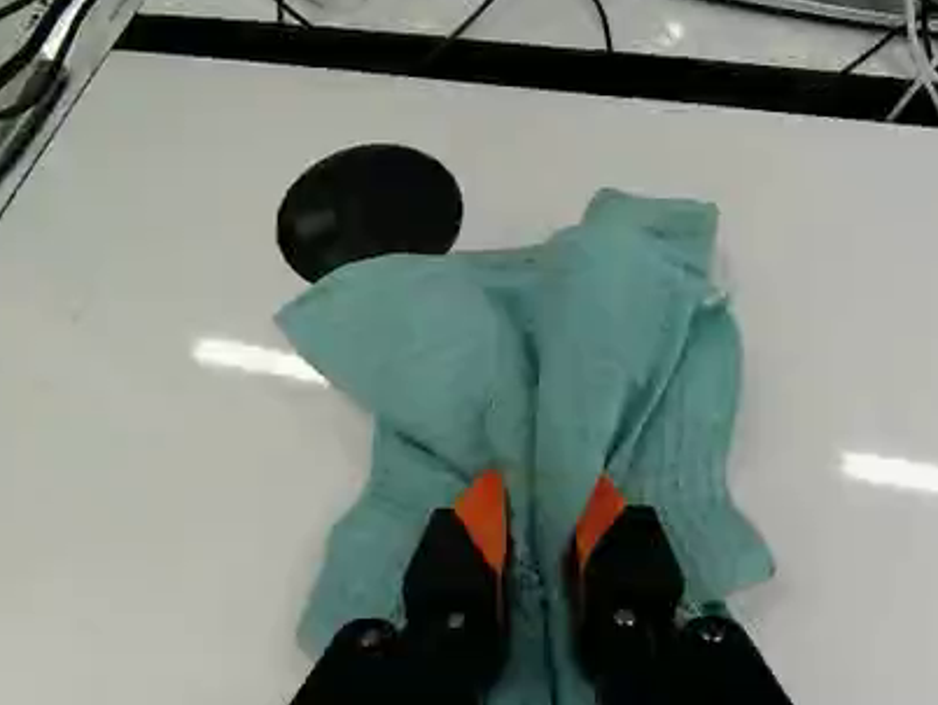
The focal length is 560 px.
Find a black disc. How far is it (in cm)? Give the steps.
Position in the image: (365, 208)
Edges: (275, 227), (458, 187)
Size in the image = √((458 - 275)² + (227 - 187)²) = 187 px
Actual size ≈ 8.9 cm
Depth = focal length · actual size / size in the image = 560 · 8.9 / 187 = 26.7 cm
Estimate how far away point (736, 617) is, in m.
0.194
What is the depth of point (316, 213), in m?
0.267
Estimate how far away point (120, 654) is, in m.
0.191
